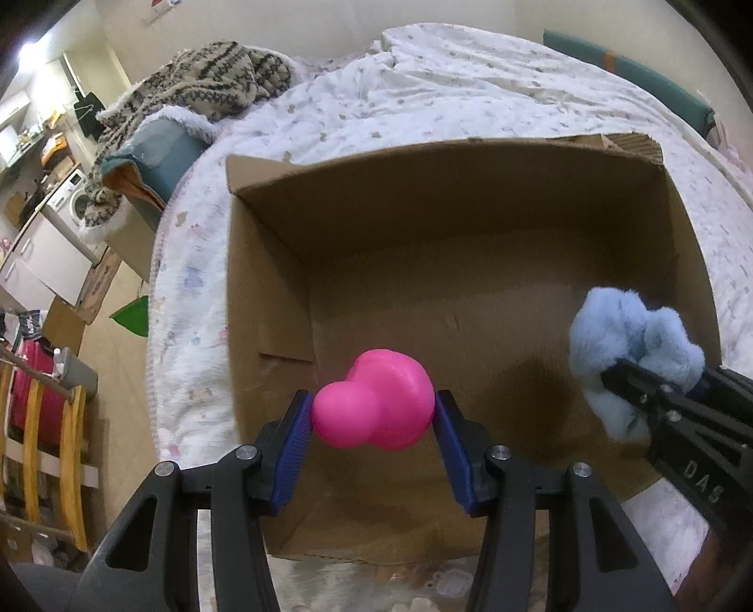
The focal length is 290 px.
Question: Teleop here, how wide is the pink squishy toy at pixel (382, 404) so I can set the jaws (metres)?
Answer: Looks like 0.046 metres.

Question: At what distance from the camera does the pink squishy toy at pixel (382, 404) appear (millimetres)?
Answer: 106 millimetres from the camera.

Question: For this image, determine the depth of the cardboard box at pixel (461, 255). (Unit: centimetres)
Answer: The cardboard box at pixel (461, 255) sits about 20.8 centimetres away.

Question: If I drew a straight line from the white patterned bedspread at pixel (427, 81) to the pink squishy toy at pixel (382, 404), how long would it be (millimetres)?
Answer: About 799 millimetres, straight-line.

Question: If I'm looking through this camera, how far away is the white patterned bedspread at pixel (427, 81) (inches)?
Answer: About 21.7 inches.

